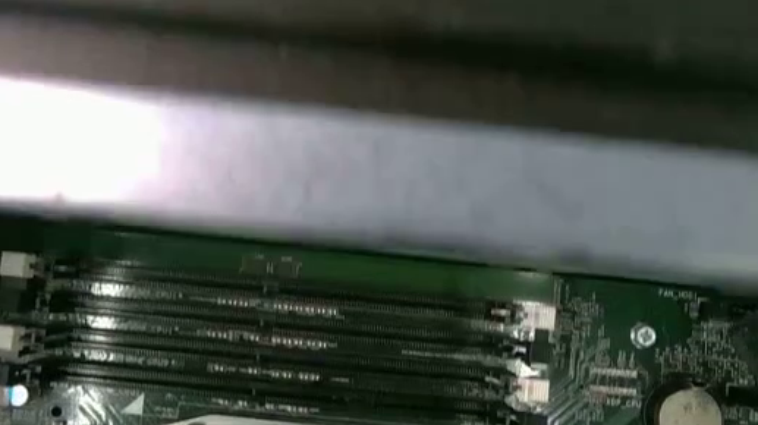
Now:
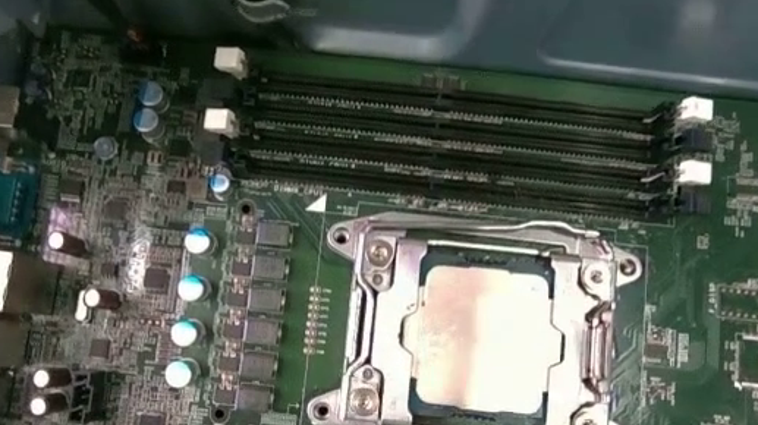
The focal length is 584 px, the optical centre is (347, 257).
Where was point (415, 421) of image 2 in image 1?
out of view
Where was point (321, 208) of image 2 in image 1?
[138, 410]
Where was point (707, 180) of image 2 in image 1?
[544, 399]
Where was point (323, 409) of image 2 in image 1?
out of view
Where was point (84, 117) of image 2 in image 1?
out of view
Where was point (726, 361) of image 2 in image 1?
out of view
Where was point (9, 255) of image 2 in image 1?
out of view
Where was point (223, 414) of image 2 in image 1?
out of view
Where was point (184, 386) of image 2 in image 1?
out of view
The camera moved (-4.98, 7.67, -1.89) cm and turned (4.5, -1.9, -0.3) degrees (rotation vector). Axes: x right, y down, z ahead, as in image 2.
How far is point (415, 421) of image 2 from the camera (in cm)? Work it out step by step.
Match in image 1: out of view, so can't triangulate
Estimated depth ~ 18.2 cm
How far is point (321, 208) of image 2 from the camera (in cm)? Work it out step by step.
Match in image 1: (138, 410)
Lens distortion: small
Corrected for the turn = (138, 410) rotated by (-4.5, 1.9, 0.3) degrees = (154, 457)
Shift in y = 457 - 208 = 249 px
Pixels from centre = 457 - 257 = 200 px
Depth = (focal length * move down - pixels from centre * move ahead) / shift = (584 * 7.67 - 200 * (-1.89)) / 249 = (4479.28 - (-378)) / 249 = 4857.28 / 249 = 19.5 cm
